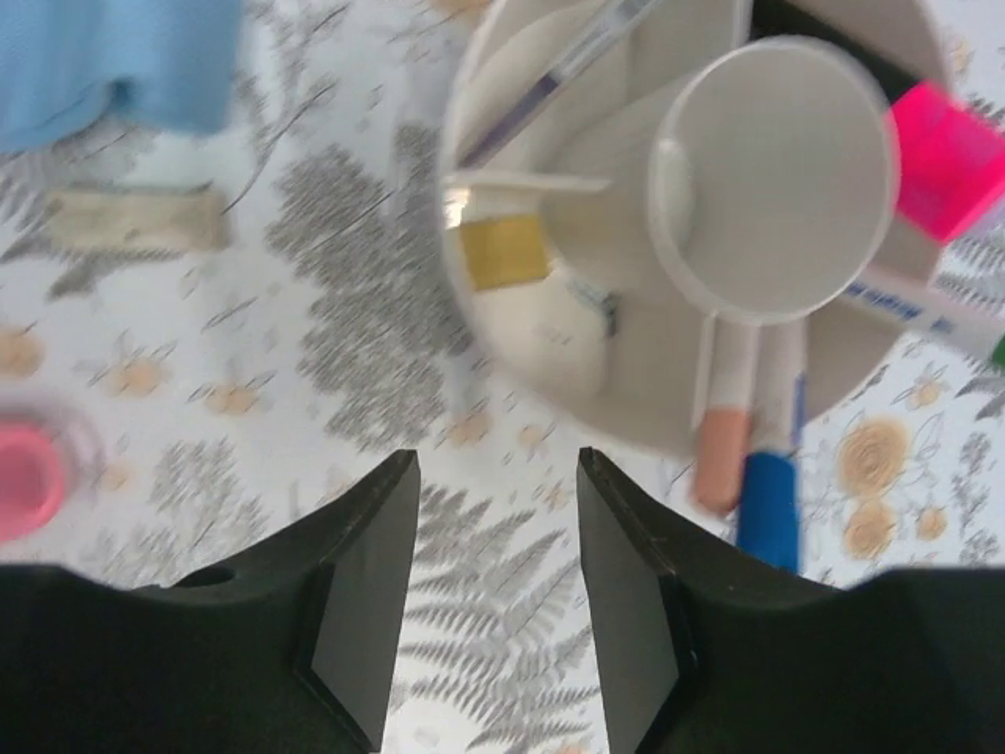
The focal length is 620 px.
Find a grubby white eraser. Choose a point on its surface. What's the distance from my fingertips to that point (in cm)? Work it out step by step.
Where the fingertips would meet: at (497, 463), depth ≈ 14.9 cm
Grubby white eraser: at (88, 219), depth ≈ 21.1 cm
Ahead = object depth - fingertip depth = 21.1 - 14.9 = 6.2 cm
Right of the fingertips ≈ -14.2 cm
Down from the fingertips ≈ -7.6 cm
Total distance = √(ahead² + right² + down²) = √(6.2² + (-14.2)² + (-7.6)²) = 17.3 cm
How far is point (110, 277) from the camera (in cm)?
22.5
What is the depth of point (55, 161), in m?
0.214
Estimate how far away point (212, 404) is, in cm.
24.2
